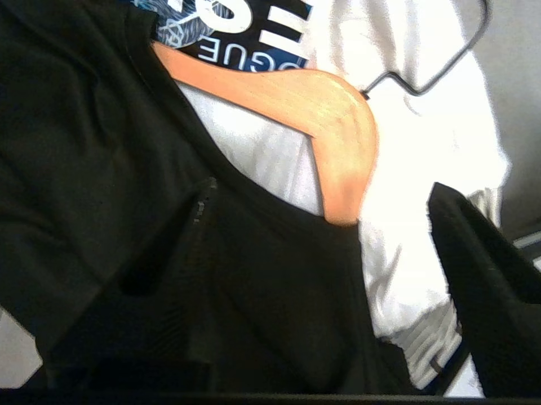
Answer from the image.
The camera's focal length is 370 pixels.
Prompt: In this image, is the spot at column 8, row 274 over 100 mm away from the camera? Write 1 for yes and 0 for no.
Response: 1

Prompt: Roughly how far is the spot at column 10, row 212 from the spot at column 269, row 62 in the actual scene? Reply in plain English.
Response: Estimated: 218 mm.

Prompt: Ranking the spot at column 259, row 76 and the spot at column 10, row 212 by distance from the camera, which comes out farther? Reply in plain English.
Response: The spot at column 10, row 212 is more distant.

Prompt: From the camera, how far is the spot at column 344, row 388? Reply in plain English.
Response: About 286 mm.

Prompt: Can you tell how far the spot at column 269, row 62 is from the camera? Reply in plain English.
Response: 235 mm or so.

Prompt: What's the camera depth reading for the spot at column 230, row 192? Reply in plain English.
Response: 285 mm.

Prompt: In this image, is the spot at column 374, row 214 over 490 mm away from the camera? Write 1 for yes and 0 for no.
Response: 0

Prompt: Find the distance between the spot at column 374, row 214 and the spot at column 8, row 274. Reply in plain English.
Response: ~291 mm

